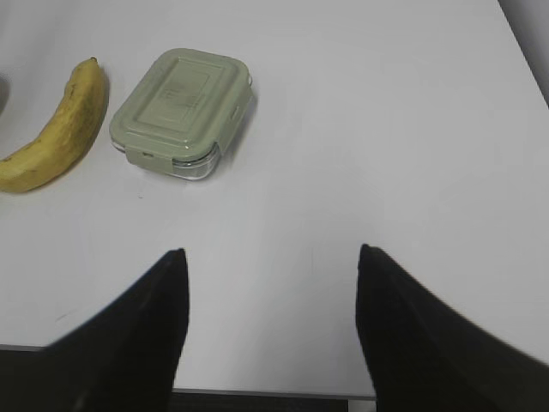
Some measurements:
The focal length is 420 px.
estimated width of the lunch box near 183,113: 11.1 cm.
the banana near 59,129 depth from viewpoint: 41.0 cm.
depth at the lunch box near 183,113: 39.2 cm.
